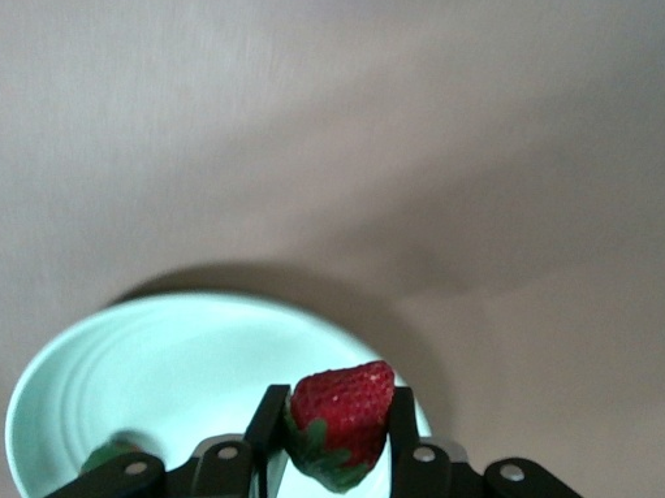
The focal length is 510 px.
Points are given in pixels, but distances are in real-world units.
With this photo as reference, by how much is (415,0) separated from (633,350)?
0.606 ft

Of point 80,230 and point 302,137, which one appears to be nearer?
point 302,137

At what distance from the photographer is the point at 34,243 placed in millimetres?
225

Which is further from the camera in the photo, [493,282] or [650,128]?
[493,282]

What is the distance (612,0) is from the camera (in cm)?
16.9

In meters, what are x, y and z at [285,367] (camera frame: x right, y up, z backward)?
(-0.021, -0.055, -0.237)

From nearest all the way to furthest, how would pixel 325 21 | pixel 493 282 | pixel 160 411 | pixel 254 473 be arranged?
pixel 254 473 < pixel 325 21 < pixel 493 282 < pixel 160 411

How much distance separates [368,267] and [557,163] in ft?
0.290

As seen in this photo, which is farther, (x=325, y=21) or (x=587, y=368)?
(x=587, y=368)

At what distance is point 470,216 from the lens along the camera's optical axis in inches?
8.12

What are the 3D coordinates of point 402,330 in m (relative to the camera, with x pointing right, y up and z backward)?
(0.033, -0.038, -0.231)

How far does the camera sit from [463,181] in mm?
200

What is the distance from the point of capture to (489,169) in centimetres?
19.7

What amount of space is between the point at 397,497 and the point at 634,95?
0.170m

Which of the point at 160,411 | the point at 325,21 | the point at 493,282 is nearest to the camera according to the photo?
the point at 325,21

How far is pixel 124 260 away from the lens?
0.738 feet

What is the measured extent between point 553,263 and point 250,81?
146 mm

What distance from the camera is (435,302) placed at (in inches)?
8.81

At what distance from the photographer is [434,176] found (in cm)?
20.0

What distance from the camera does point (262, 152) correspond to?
0.201 m

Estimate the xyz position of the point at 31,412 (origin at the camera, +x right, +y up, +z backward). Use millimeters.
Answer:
(-137, -75, -240)

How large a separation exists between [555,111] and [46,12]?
18.9cm

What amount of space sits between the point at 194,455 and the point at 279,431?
0.023 meters
